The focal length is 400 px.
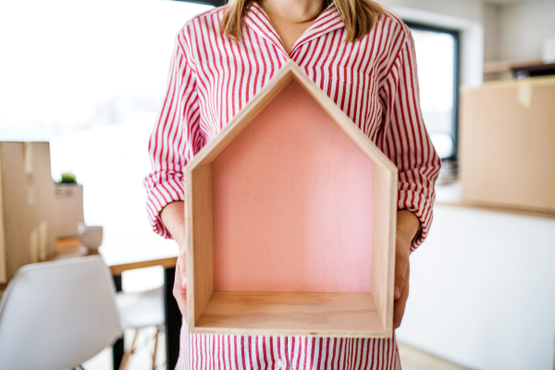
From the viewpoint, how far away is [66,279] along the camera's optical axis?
1270 mm

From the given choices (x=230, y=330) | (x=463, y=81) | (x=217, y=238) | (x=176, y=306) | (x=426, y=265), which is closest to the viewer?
(x=230, y=330)

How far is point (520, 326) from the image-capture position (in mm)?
1784

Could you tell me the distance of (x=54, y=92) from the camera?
2242mm

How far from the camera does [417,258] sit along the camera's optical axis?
2.16 m

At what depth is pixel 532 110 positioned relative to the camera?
5.43ft

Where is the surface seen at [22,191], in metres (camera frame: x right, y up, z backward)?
(-0.86, -0.02, -1.36)

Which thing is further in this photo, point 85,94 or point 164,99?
point 85,94

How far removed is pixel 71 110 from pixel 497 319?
248cm

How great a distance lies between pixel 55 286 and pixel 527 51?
4.26 meters

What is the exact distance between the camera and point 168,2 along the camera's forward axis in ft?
8.29

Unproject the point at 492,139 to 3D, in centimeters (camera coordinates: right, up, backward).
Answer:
(96, 20, -179)

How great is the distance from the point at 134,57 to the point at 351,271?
2313 millimetres

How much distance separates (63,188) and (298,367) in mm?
1474

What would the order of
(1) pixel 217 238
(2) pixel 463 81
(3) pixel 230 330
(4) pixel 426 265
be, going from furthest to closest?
(2) pixel 463 81 > (4) pixel 426 265 > (1) pixel 217 238 > (3) pixel 230 330

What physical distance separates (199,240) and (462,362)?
6.59 feet

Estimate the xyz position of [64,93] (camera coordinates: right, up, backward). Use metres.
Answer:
(-1.20, 0.51, -2.27)

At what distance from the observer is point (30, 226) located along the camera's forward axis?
1.39 metres

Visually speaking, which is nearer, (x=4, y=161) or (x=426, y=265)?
(x=4, y=161)

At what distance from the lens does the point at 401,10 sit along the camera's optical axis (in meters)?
3.17

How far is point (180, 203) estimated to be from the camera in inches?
25.6

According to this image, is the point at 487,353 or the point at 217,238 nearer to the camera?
the point at 217,238

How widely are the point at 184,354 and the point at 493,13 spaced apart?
435 centimetres
